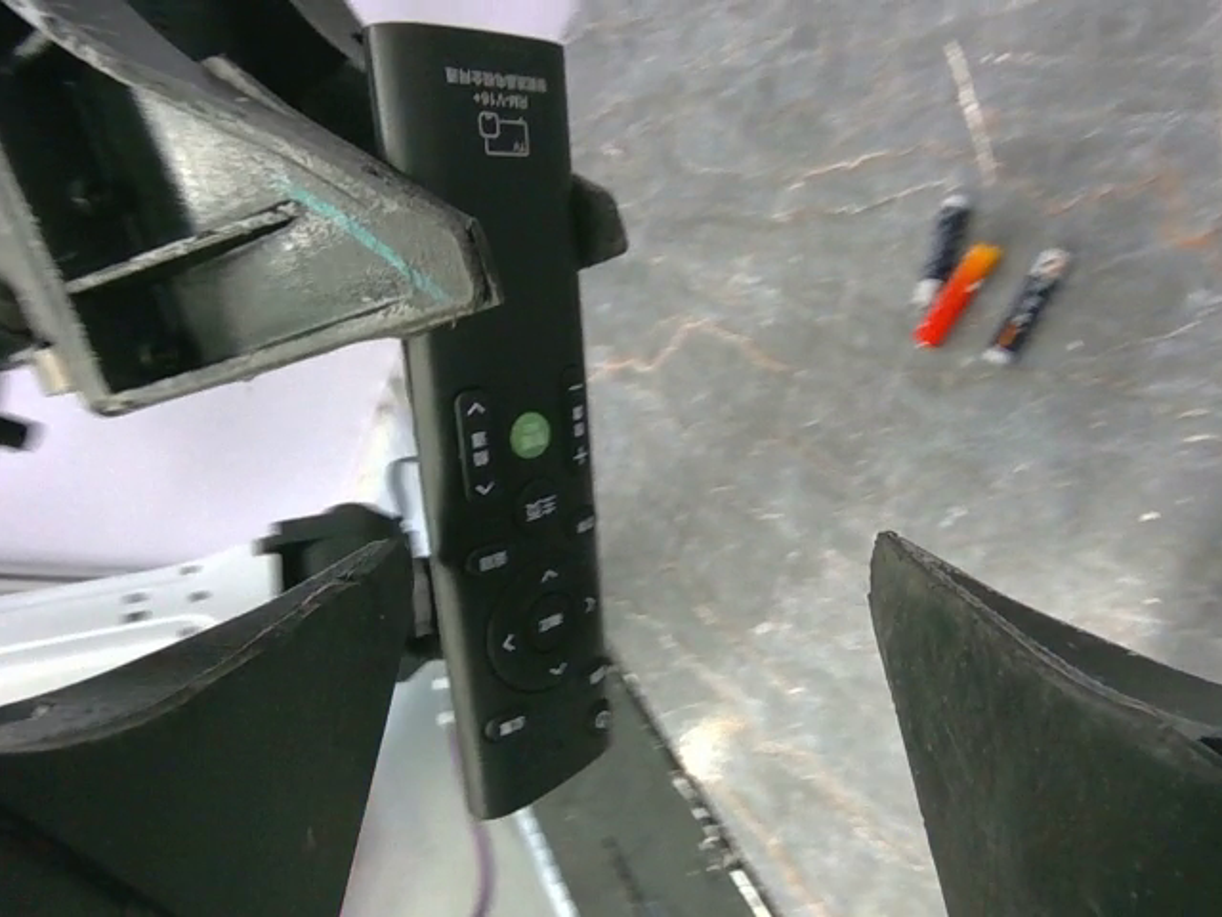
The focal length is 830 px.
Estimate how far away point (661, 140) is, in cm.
48.4
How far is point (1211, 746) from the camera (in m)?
0.06
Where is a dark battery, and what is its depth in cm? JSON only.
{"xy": [1051, 266], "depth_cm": 28.7}
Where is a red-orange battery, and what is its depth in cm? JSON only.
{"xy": [984, 256], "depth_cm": 30.3}
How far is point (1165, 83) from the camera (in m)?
0.27
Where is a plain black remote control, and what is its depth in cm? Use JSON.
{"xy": [466, 85], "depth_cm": 14.1}
